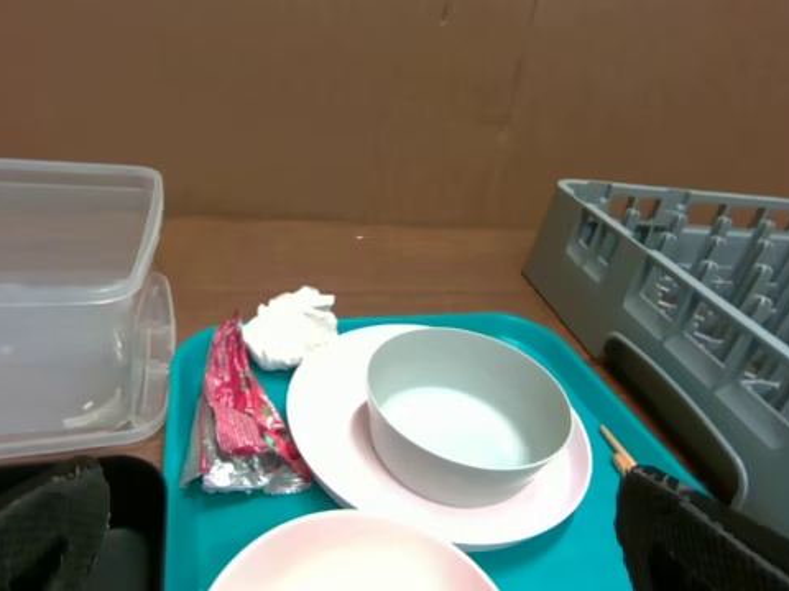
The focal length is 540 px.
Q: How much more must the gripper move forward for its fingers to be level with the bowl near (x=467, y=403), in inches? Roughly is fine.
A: Roughly 9 inches.
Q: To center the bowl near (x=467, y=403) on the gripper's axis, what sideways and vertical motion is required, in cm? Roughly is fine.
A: The gripper should go 7 centimetres to the right and 15 centimetres down.
